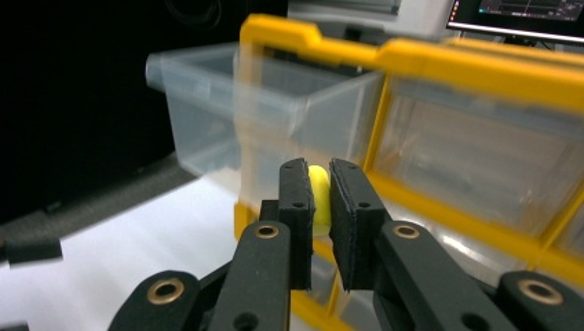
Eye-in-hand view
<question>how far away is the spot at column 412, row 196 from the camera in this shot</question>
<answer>Maybe 8.8 in.</answer>
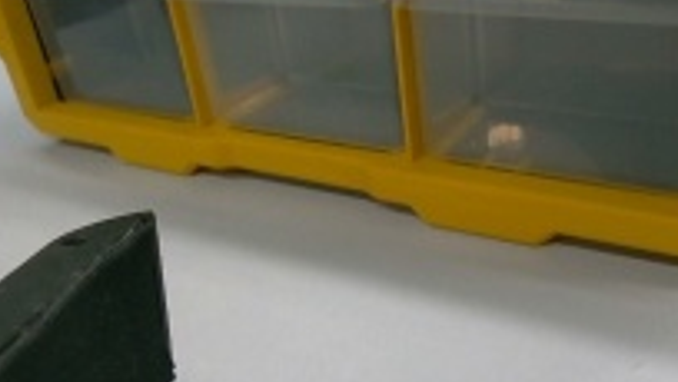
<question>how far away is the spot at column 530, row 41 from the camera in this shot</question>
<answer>Maybe 10.0 in.</answer>
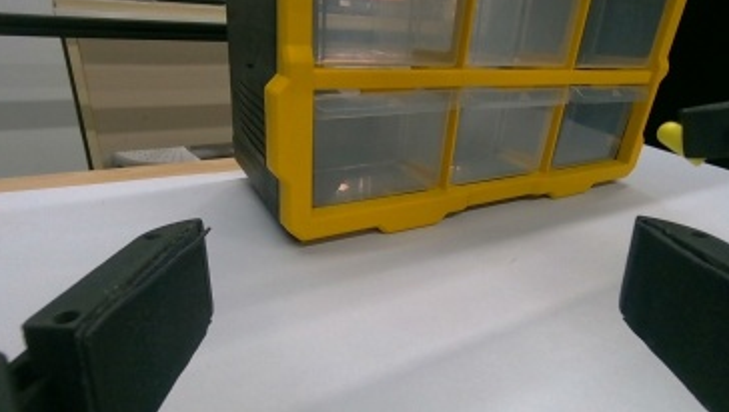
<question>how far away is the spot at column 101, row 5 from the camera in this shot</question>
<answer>Maybe 43.6 in.</answer>
